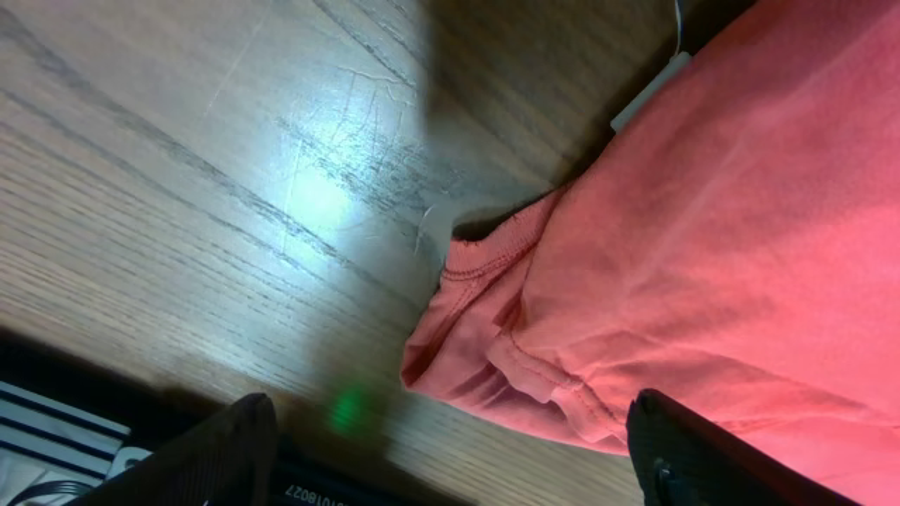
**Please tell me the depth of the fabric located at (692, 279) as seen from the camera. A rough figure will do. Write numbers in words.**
one hundred sixty-five millimetres

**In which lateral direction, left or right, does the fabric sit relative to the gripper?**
right

